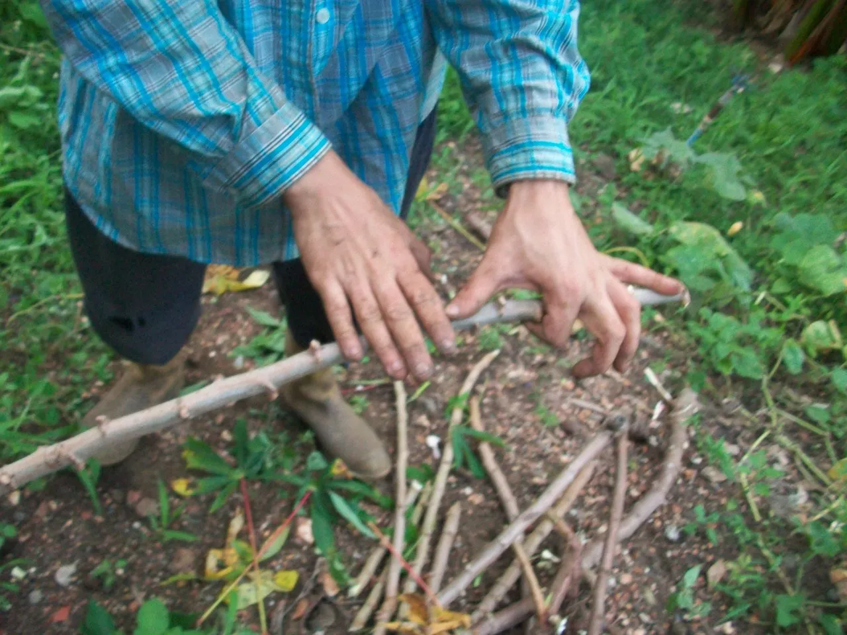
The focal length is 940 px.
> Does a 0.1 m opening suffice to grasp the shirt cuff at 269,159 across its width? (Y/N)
Y
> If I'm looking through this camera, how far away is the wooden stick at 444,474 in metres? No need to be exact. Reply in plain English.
Approximately 1.2 m.
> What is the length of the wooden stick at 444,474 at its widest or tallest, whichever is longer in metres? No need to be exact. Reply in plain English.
I'd put the wooden stick at 444,474 at 0.3 m.
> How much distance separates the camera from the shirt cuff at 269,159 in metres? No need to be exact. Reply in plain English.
I'd say 0.8 m.
